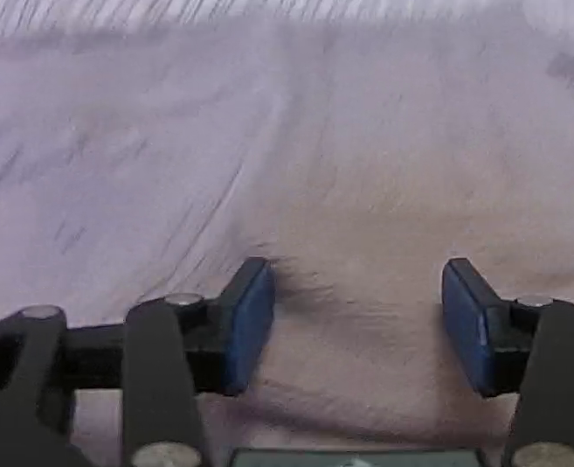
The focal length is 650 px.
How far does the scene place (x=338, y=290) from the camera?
16.9cm

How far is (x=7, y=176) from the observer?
191 mm

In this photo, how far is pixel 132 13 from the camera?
0.828 ft

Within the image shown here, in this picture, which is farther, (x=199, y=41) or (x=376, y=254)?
(x=199, y=41)

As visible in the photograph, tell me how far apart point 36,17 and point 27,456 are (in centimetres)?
22.4

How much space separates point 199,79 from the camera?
0.755 feet

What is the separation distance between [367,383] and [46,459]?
0.316ft

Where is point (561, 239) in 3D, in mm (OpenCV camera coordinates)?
(86, 4, 194)

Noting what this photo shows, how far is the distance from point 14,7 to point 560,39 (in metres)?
0.248

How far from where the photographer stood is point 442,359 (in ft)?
0.508

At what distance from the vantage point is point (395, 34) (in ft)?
0.864

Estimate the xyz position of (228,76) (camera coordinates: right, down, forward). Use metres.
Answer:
(-0.022, -0.057, 0.232)

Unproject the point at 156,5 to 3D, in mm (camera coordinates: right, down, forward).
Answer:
(-56, -94, 258)

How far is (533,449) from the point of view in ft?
0.217

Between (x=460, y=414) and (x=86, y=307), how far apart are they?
0.096 metres

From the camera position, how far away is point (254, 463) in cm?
6.7

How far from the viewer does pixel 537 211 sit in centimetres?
20.2

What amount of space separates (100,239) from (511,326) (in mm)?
116

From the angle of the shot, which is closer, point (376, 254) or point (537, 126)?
point (376, 254)

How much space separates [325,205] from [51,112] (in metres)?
0.099
